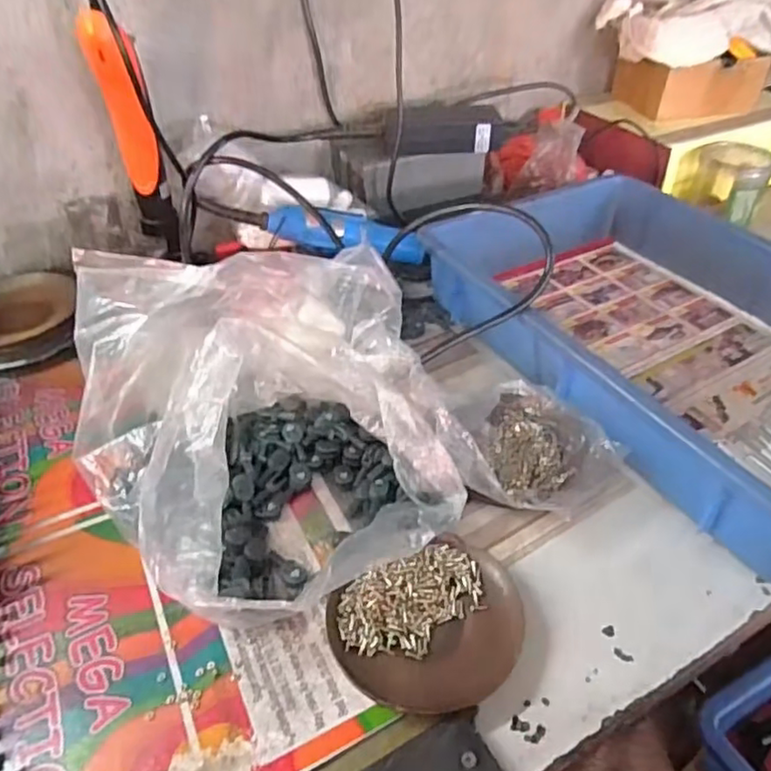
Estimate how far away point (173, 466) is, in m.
0.39
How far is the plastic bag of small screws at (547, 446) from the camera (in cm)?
47.9
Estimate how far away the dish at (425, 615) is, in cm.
37.5
